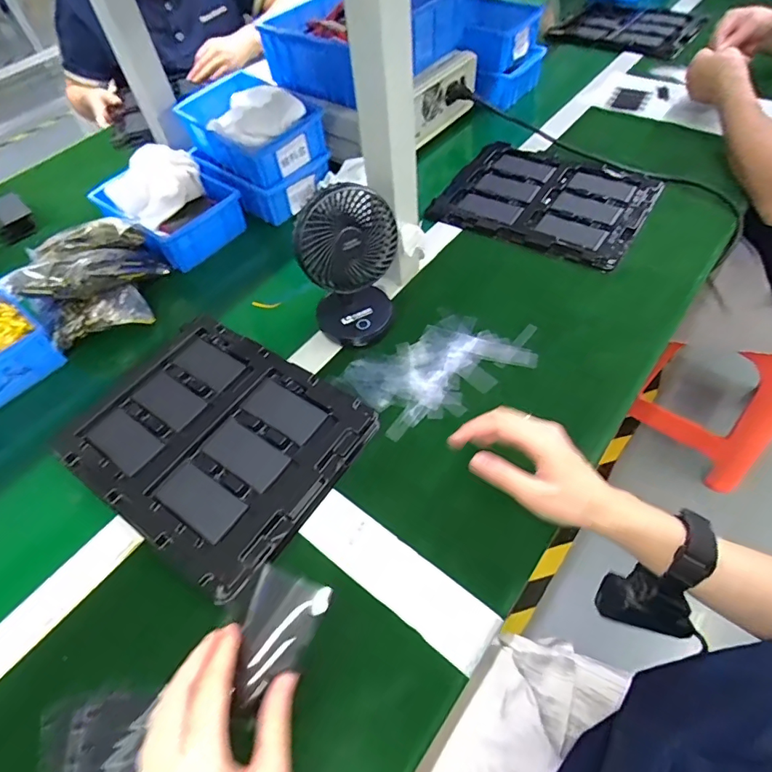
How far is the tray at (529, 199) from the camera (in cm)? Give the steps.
Edge pixels: (456, 175), (640, 230)
Real span ~ 29.0 cm
Apparent span = sqrt((640 - 456)**2 + (230 - 175)**2) = 192 px
Focal length ~ 480 px
Depth = focal length * real span / apparent span = 480 * 29.0 / 192 = 72.5 cm
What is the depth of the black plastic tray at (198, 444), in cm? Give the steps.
Edge pixels: (337, 388), (165, 563)
Real span ~ 25.2 cm
Apparent span = sqrt((337 - 165)**2 + (563 - 388)**2) = 245 px
Depth = focal length * real span / apparent span = 480 * 25.2 / 245 = 49.4 cm
